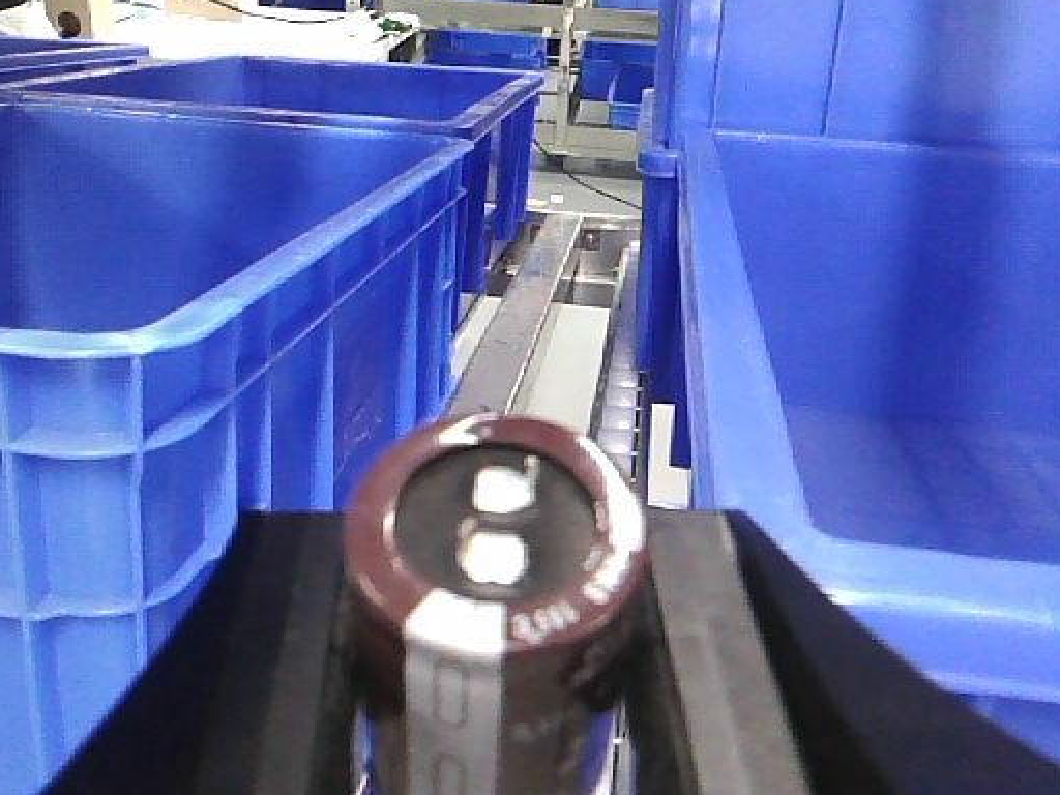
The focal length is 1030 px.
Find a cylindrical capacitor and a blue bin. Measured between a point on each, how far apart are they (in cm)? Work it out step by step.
Cylindrical capacitor: pixel (493, 535), depth: about 9.6 cm
Blue bin: pixel (222, 292), depth: about 30.0 cm
Difference across the image: about 8.3 cm
Depth difference = 30.0 - 9.6 = 20.4 cm
Distance = sqrt(difference across the image^2 + depth difference^2) = sqrt(8.3^2 + 20.4^2) = 22.0 cm
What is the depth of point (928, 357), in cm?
61.6
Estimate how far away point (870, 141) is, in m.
0.60
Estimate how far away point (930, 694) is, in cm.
7.9
